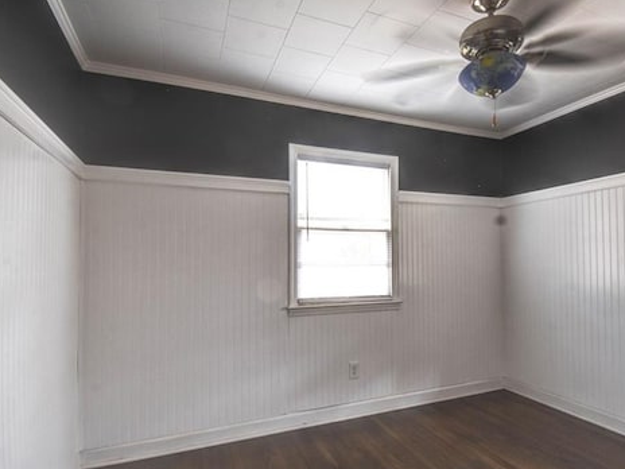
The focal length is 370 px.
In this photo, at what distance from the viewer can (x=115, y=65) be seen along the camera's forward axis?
2.80 metres

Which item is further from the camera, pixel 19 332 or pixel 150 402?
pixel 150 402

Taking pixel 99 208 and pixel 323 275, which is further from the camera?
pixel 323 275

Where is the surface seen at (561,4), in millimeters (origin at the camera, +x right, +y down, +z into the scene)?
(1313, -1208, 1833)

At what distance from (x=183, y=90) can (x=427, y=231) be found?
2.40 meters

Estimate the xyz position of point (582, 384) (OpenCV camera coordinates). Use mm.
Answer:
(2322, 1290, 2838)

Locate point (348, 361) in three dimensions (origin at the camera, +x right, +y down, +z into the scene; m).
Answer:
(0.33, 1.12, 3.17)

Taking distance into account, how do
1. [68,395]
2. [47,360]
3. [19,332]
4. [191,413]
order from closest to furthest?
[19,332] < [47,360] < [68,395] < [191,413]

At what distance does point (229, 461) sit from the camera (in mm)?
2550

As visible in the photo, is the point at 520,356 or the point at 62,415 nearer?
the point at 62,415

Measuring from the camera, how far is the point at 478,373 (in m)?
3.57

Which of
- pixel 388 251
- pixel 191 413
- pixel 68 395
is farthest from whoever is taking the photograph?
pixel 388 251

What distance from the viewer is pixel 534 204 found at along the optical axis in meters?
3.43

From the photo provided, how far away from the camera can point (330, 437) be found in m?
2.80

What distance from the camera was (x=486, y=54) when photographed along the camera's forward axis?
5.94 ft

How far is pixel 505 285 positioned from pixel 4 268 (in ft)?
12.8

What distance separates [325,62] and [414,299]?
2174 millimetres

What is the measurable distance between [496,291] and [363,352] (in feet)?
5.43

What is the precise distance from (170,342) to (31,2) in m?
2.04

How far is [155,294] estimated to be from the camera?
9.09 feet

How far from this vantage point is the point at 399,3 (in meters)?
1.96

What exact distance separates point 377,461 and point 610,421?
1.93 meters

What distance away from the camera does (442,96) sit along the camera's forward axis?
3.01m
